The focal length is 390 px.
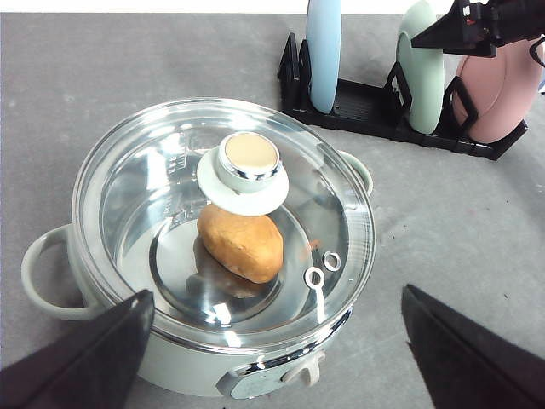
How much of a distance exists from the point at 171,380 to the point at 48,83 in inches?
17.69

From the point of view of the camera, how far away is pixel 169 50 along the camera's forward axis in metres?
0.651

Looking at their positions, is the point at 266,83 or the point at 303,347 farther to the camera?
the point at 266,83

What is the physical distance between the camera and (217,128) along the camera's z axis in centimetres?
38.9

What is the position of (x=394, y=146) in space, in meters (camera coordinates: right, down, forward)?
(0.189, -0.098, 0.659)

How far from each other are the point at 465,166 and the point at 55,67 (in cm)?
66.5

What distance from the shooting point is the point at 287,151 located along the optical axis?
403 millimetres

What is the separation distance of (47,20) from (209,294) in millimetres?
539

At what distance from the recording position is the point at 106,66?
0.586 meters

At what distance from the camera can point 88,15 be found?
0.648 metres

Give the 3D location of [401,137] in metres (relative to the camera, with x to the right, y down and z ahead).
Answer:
(0.201, -0.113, 0.662)

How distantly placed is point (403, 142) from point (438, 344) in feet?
1.997

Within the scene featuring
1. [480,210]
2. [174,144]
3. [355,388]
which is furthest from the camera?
[480,210]

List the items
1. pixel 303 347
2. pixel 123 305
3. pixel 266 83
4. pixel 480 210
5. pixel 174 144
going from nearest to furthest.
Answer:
1. pixel 123 305
2. pixel 303 347
3. pixel 174 144
4. pixel 480 210
5. pixel 266 83

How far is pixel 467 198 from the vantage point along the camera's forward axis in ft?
2.050

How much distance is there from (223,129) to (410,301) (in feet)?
1.015

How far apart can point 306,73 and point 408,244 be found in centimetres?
28.6

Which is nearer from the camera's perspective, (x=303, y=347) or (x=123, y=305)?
(x=123, y=305)

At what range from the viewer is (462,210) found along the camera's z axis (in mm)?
604

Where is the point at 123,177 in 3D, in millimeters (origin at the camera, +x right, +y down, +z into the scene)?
(-138, -23, 333)

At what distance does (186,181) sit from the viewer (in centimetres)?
40.2

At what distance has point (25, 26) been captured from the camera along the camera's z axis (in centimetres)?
59.3

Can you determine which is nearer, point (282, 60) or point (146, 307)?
point (146, 307)
